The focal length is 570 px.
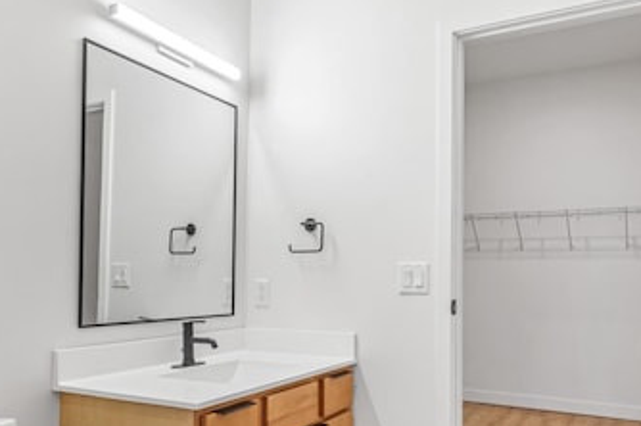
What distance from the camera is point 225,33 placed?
2424 millimetres

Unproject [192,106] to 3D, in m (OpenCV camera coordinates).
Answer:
(-0.47, -0.39, 2.21)

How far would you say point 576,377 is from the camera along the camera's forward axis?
4187mm

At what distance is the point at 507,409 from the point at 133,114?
12.1ft

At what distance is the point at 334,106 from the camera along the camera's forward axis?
2.31 meters

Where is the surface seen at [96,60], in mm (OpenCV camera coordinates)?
(-683, -457, 1845)

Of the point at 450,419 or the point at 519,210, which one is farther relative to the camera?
the point at 519,210

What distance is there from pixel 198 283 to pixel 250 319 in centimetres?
33

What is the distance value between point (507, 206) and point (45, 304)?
378 cm

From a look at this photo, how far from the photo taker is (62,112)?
5.72 feet

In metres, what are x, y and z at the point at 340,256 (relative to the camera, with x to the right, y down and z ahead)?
(0.08, 0.18, 2.22)

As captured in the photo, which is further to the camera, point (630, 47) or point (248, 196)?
point (630, 47)

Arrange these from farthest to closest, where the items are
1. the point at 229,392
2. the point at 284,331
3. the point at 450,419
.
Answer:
the point at 284,331, the point at 450,419, the point at 229,392

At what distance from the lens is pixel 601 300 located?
164 inches

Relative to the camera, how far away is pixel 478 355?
461 centimetres

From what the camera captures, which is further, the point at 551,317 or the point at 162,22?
the point at 551,317

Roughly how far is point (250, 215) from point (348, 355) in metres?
0.74

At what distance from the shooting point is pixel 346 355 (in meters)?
2.13

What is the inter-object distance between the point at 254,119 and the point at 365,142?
54 cm

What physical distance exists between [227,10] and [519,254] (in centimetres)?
309

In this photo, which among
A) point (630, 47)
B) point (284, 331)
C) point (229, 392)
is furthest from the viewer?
point (630, 47)

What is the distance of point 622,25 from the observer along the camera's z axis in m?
3.65

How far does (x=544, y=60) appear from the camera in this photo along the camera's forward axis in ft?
14.0
